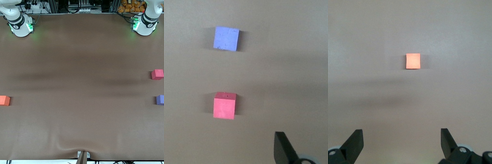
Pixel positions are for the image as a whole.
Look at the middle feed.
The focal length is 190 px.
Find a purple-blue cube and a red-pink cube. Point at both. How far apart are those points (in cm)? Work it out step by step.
Purple-blue cube: at (226, 38), depth ≈ 50.2 cm
Red-pink cube: at (224, 105), depth ≈ 53.8 cm
Difference in the image plane ≈ 18.4 cm
Depth difference = 53.8 - 50.2 = 3.6 cm
Total distance = √(difference in the image plane² + depth difference²) = √(18.4² + 3.6²) = 18.7 cm
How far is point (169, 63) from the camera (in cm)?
58.3
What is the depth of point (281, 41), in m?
0.553
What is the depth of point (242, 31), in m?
0.554
